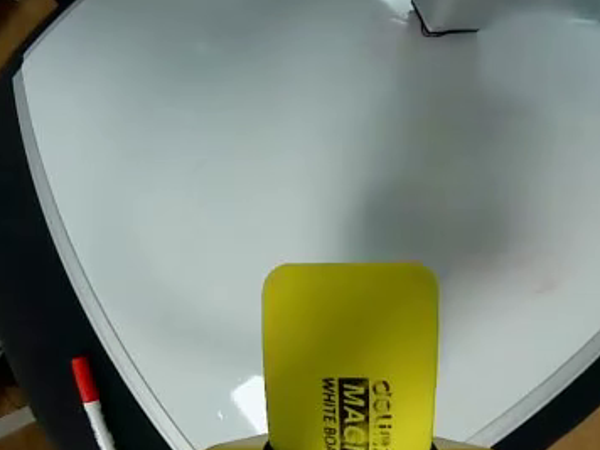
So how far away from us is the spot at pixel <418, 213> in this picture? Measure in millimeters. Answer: 211 mm
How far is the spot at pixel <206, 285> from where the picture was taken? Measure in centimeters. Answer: 22.6 cm
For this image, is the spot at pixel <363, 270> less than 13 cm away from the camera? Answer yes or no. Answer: yes
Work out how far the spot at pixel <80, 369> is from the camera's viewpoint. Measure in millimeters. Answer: 232 mm
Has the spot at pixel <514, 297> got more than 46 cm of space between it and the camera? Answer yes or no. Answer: no
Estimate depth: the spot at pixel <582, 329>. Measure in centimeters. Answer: 18.3 cm
